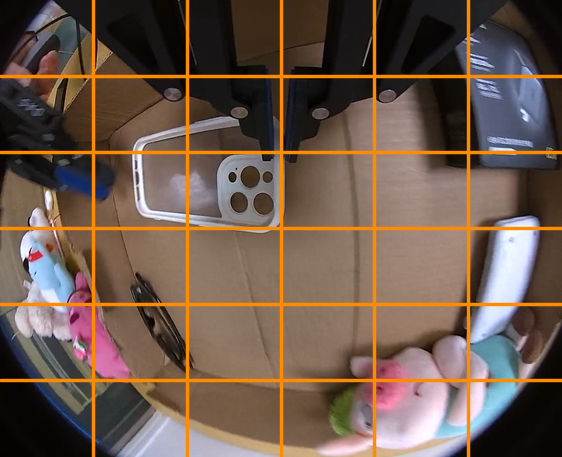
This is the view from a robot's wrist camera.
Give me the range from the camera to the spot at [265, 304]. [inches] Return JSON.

{"value_in": 6.7}

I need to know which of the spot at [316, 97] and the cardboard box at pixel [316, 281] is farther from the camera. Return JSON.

{"value": "cardboard box at pixel [316, 281]"}

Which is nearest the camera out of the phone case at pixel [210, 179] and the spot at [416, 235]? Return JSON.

{"value": "spot at [416, 235]"}

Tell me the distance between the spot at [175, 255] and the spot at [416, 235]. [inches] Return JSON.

{"value_in": 7.9}

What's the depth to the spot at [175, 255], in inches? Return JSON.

{"value_in": 7.3}

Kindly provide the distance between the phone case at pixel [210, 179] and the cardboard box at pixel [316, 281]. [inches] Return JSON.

{"value_in": 4.3}

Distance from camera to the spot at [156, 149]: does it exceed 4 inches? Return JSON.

{"value": true}

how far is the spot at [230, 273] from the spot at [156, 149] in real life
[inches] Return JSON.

{"value_in": 5.0}

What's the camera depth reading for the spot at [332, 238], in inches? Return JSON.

{"value_in": 5.6}

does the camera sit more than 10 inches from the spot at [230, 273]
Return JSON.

{"value": false}

